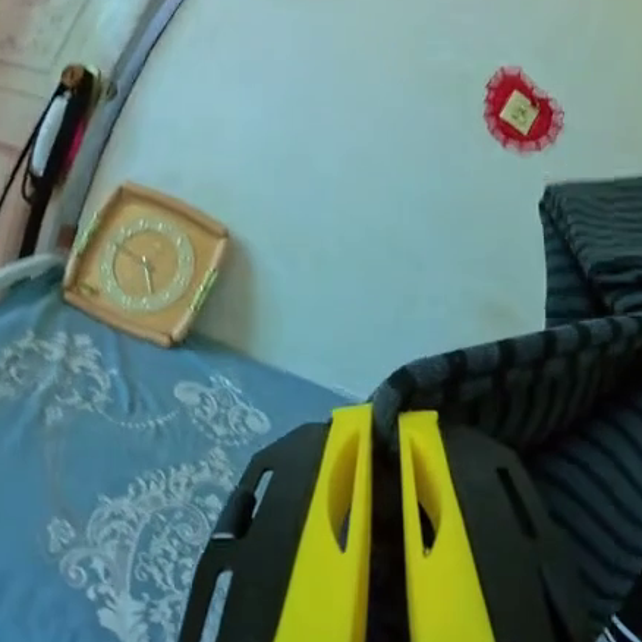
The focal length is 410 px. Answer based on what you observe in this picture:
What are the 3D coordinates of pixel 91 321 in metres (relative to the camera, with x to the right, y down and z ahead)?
(-0.675, -0.026, 1.138)

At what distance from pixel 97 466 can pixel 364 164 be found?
3.630 ft

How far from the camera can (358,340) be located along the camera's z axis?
1470mm

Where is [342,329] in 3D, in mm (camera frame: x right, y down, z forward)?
(73, 27, 1454)

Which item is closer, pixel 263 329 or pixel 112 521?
pixel 112 521

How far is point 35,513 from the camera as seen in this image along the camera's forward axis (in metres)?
0.55

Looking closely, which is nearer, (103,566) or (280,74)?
(103,566)

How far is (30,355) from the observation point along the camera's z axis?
0.89 m

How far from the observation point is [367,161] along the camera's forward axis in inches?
50.47

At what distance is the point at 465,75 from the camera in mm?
1192

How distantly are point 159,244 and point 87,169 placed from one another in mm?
381

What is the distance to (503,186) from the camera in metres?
1.31

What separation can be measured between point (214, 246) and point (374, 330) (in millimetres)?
609

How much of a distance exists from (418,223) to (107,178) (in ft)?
3.37

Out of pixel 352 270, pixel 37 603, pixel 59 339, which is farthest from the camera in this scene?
pixel 352 270

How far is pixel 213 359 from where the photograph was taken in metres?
1.30

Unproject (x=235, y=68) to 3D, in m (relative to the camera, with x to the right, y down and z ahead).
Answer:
(-0.282, -0.795, 1.187)

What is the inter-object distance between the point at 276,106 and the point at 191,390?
0.88m

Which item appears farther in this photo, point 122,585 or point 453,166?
point 453,166

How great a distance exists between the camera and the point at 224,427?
1022 mm

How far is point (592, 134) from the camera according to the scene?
4.008ft

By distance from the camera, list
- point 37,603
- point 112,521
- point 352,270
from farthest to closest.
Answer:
point 352,270 > point 112,521 > point 37,603

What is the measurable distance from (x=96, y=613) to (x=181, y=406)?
591 mm
